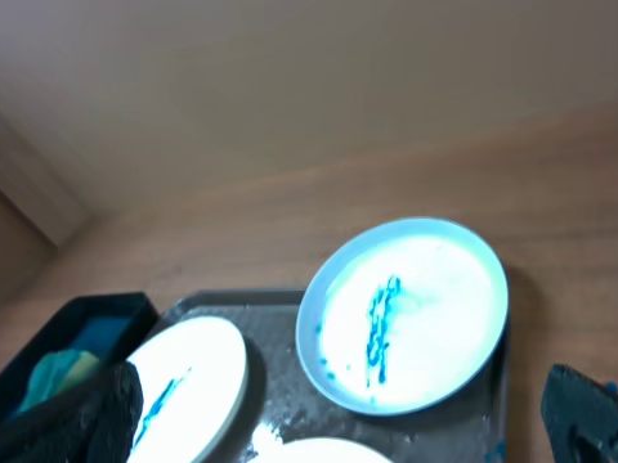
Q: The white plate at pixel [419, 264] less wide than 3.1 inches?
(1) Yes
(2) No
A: 2
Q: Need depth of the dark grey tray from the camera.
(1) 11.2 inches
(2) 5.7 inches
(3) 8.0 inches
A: 1
